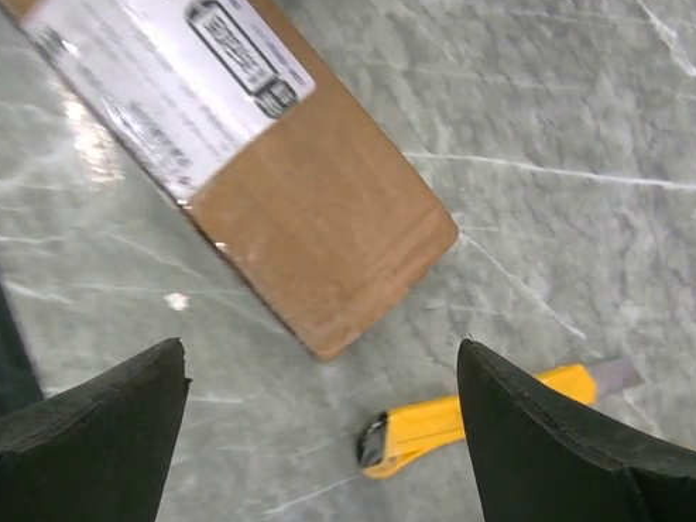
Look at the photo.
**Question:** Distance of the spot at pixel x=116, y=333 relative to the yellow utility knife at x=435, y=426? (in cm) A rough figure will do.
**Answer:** Around 16 cm.

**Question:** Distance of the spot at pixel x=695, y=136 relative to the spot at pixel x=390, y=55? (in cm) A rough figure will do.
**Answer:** Around 17 cm.

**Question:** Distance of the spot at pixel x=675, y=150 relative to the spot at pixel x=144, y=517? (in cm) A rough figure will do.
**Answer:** Around 30 cm.

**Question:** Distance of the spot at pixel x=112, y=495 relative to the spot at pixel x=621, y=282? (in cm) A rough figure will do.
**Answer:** Around 27 cm.

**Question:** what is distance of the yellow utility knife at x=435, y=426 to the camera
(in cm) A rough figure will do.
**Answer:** 27 cm or so.

